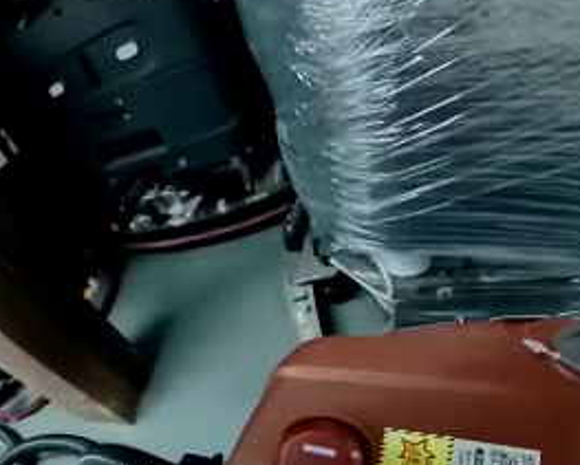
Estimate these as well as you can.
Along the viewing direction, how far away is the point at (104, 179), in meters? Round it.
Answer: 0.99 m
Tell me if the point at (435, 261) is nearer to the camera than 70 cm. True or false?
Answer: true
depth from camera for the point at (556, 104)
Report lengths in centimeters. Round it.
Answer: 24 cm
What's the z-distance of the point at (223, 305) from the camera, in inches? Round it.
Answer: 33 in
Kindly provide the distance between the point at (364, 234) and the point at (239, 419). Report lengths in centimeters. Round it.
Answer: 46 cm
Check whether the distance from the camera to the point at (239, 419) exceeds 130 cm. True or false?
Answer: false
